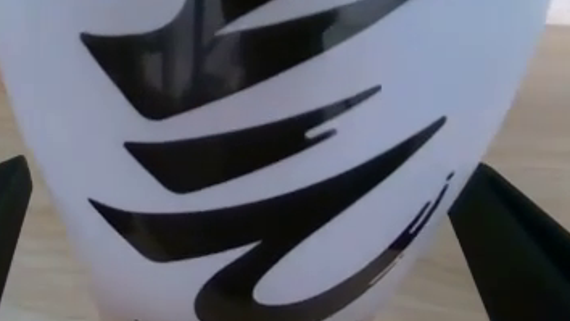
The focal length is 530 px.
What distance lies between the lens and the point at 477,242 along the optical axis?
114 mm

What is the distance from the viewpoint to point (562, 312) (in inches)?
3.48

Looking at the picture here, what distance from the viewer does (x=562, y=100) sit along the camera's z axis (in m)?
0.338

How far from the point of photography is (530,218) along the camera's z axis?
0.341 feet

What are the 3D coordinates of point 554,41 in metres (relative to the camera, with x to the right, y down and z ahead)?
(0.181, -0.080, 0.398)

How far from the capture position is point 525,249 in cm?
9.9

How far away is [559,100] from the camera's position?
13.31 inches

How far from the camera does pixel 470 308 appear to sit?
0.701ft

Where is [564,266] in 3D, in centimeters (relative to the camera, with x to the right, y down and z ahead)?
(4.6, 1.8, 9.5)

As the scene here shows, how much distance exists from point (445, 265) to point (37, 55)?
0.682 ft

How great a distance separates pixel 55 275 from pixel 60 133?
0.165 m

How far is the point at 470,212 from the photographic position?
11.7cm

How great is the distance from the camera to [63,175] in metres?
0.058

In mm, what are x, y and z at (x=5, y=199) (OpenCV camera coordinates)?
(-55, 8, 96)
